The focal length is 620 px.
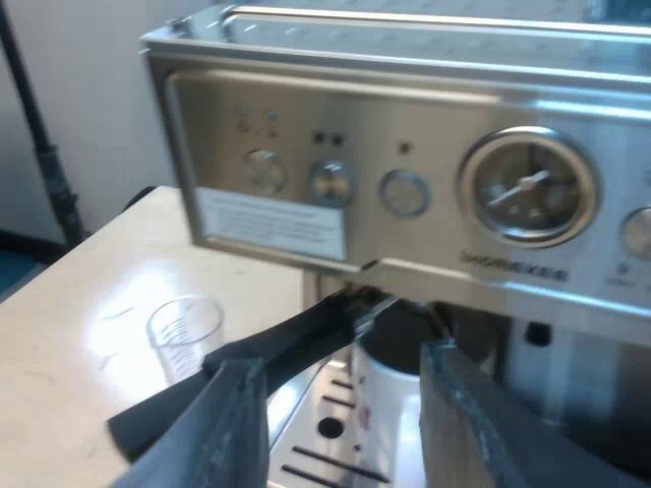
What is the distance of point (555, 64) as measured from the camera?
205 millimetres

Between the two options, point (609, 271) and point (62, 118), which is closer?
point (609, 271)

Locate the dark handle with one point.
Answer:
[254,352]

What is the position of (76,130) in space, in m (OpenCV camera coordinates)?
(-0.577, -0.279, 1.402)

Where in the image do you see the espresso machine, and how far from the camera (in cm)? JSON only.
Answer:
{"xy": [407, 112], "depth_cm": 22.0}

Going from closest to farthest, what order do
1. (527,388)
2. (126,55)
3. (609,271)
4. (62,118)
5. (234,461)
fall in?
(234,461) → (609,271) → (527,388) → (126,55) → (62,118)

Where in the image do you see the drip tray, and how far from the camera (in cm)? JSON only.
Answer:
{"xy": [323, 405], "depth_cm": 43.6}

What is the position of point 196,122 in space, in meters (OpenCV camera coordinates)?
(-0.057, -0.055, 0.256)

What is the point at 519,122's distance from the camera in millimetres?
208

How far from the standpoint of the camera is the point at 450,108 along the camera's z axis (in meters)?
0.214

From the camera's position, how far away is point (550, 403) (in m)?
0.398

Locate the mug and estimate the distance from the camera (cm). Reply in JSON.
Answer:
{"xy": [392, 394], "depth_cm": 33.7}

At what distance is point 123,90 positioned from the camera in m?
1.289

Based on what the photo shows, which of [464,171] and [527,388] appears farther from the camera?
[527,388]

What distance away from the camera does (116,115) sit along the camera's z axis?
1.336m

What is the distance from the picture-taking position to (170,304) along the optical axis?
1.451ft

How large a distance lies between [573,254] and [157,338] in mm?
297

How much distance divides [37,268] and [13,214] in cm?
17.5

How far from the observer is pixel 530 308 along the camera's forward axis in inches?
9.61

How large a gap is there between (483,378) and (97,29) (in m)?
1.297
